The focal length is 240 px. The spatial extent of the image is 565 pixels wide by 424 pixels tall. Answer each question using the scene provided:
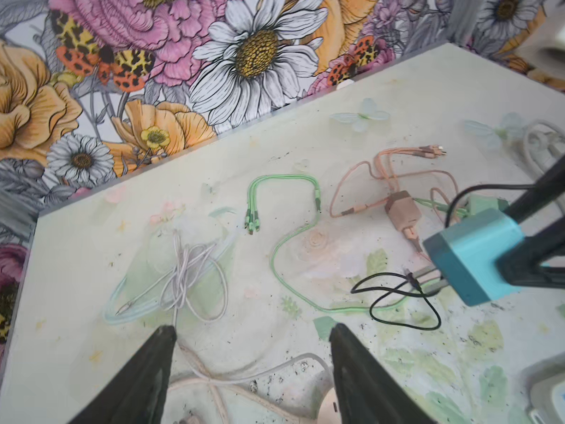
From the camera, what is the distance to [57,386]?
1.036 feet

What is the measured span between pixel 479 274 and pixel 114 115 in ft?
1.959

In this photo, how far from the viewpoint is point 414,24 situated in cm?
64.1

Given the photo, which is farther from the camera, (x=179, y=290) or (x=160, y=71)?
(x=160, y=71)

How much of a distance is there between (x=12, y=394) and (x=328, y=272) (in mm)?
499

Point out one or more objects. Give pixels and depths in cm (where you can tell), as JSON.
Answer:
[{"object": "plug", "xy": [472, 253], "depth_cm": 15.6}, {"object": "green cable", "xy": [282, 176]}]

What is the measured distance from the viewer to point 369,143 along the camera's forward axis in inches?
20.13

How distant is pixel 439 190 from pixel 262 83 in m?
0.417

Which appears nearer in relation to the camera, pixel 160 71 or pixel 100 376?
pixel 100 376

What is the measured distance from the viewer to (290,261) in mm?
392

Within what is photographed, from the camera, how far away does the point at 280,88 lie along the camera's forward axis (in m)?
0.588

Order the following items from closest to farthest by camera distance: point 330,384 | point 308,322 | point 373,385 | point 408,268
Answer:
point 373,385 → point 330,384 → point 308,322 → point 408,268

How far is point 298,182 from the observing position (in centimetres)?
47.5

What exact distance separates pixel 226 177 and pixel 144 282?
0.244m

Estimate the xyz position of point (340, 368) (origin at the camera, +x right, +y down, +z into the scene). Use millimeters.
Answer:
(21, 53, 92)

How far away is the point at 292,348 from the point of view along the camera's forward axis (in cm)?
32.9

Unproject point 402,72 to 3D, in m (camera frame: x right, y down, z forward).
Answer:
(0.293, -0.323, 0.622)

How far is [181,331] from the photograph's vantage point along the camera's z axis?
1.135 feet
